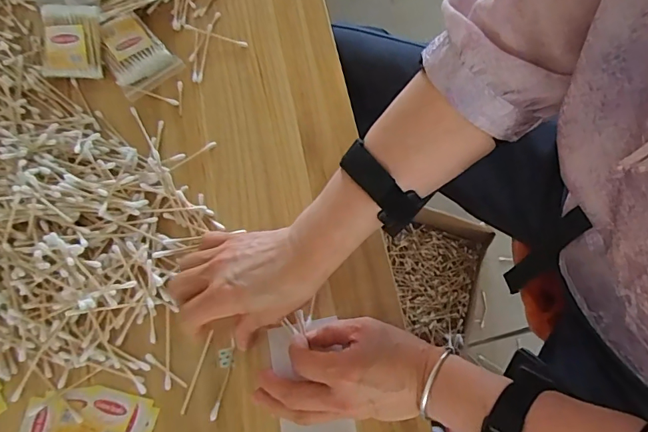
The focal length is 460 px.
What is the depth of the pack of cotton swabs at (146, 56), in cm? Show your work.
Endpoints: (114, 18), (157, 86)
Physical span: about 8.6 cm
Apparent span = sqrt((157 - 114)^2 + (86 - 18)^2) = 80 px
Distance = focal length * physical span / apparent span = 460 * 8.6 / 80 = 49.5 cm
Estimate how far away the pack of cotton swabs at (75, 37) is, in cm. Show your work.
Endpoints: (72, 5), (72, 79)
Physical span: about 7.4 cm
Apparent span = 79 - 5 = 74 px
Distance = focal length * physical span / apparent span = 460 * 7.4 / 74 = 46.0 cm
